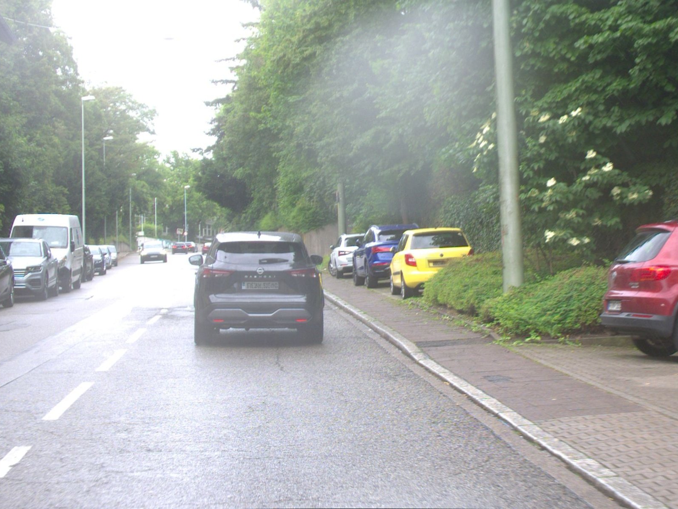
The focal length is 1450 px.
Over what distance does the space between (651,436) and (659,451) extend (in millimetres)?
644

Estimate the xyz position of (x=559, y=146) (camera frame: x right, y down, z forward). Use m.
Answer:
(3.22, -1.56, 21.17)

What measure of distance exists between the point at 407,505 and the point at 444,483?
871 millimetres

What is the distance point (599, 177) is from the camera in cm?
2405

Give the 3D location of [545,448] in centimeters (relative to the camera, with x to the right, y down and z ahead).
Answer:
(152, 142, 1069)

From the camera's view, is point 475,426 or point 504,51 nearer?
point 475,426

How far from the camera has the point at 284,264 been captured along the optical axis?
1954 centimetres

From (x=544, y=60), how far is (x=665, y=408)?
1000 cm

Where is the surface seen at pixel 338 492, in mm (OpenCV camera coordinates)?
(-5, 1461, 8994)

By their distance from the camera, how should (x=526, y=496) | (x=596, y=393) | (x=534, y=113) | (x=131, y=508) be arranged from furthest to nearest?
(x=534, y=113)
(x=596, y=393)
(x=526, y=496)
(x=131, y=508)

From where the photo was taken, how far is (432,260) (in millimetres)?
30629

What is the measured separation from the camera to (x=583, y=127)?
20631 millimetres

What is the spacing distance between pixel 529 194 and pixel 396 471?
11658 millimetres

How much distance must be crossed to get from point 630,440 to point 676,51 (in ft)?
34.9

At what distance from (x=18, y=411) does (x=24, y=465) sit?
3.02 metres

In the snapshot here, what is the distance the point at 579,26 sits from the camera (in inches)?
847

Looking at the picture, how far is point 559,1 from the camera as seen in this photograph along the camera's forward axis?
21.2m

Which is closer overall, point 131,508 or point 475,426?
point 131,508

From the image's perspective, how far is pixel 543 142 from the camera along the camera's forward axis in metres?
21.4

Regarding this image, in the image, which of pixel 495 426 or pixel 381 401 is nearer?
pixel 495 426

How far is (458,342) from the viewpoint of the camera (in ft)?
65.9

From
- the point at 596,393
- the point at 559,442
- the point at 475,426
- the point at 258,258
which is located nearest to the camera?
the point at 559,442

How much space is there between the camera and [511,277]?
79.9ft
